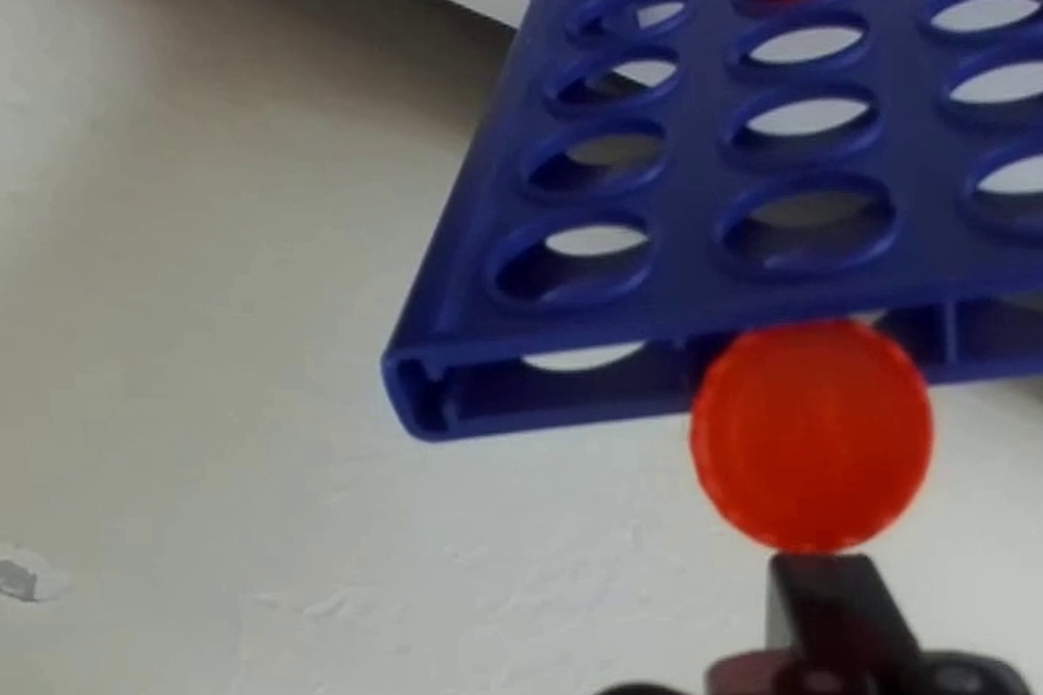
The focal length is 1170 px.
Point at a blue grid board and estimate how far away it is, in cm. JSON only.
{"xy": [906, 114], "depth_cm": 18.4}
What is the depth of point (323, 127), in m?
0.40
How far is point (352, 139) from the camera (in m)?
0.40
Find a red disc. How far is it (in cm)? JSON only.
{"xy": [813, 405], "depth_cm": 15.0}
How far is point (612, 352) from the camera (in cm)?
16.7
